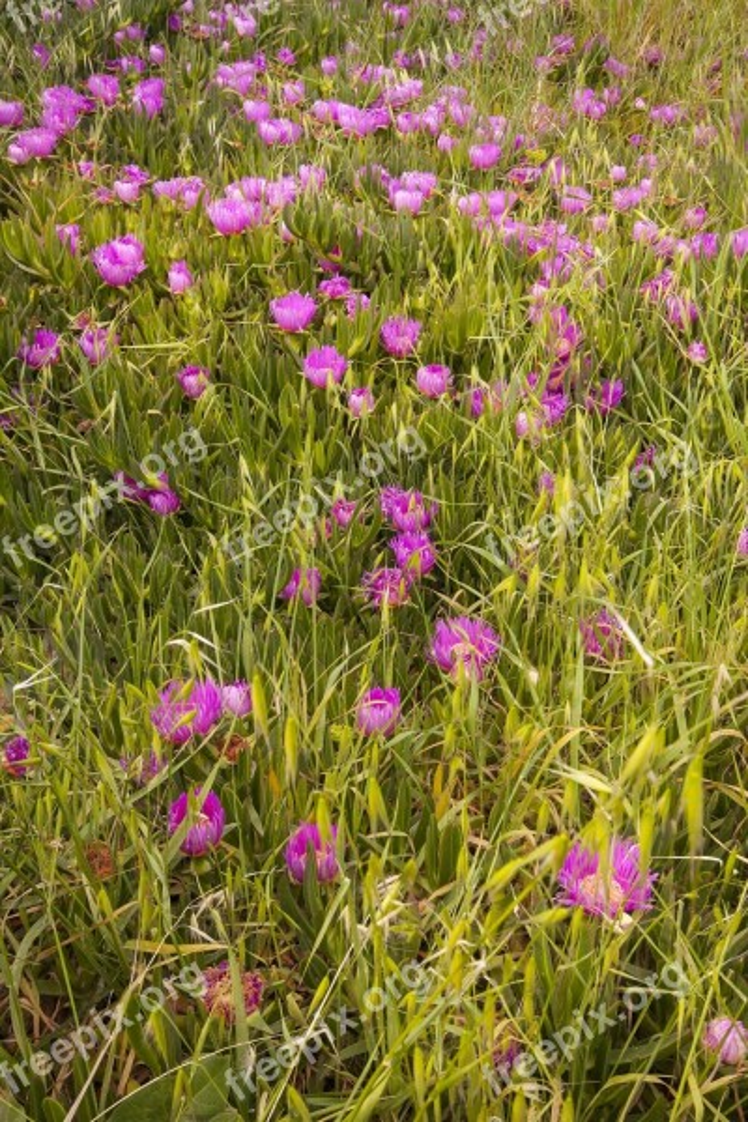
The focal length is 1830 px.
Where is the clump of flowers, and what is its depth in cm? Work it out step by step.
Location: (606, 881)
Opposite edges: (558, 877), (653, 883)
Size in the image = sqrt((653 - 558)^2 + (883 - 877)^2) = 95 px
Physical size ≈ 7.5 cm
Depth = focal length * physical size / size in the image = 1830 * 7.5 / 95 = 144.5 cm
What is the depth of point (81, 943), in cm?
145.3
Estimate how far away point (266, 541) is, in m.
1.889
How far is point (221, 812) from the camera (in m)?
1.528
